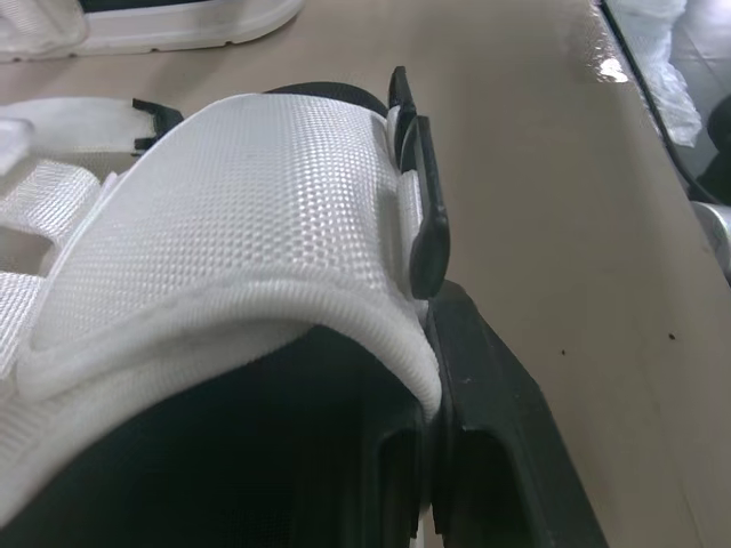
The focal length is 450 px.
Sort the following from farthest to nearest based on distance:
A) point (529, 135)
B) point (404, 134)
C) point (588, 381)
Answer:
1. point (529, 135)
2. point (588, 381)
3. point (404, 134)

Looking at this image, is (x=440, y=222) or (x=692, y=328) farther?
(x=692, y=328)

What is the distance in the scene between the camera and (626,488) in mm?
113

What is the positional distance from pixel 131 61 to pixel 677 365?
304 millimetres

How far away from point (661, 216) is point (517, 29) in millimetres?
155

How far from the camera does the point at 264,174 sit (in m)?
0.072

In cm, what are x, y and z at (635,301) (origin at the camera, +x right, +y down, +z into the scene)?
(8.6, 0.9, 14.5)

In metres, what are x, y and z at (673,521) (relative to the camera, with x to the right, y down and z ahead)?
(0.073, 0.059, 0.107)

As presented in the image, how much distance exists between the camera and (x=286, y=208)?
0.064 metres

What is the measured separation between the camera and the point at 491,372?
63mm

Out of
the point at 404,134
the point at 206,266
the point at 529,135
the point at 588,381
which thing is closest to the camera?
the point at 206,266

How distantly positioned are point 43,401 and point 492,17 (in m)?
0.295

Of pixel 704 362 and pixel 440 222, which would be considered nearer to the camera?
pixel 440 222

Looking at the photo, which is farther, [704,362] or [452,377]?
[704,362]

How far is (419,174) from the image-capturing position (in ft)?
0.234

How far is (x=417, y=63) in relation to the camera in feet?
0.813

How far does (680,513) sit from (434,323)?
3.54 inches

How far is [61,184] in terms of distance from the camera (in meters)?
0.112

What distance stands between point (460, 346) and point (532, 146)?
157 mm

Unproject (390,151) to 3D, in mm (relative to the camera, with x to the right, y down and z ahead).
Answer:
(5, -25, 92)

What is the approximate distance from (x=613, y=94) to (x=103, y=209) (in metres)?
0.223

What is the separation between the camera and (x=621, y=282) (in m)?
0.150

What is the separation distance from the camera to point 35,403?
64 mm
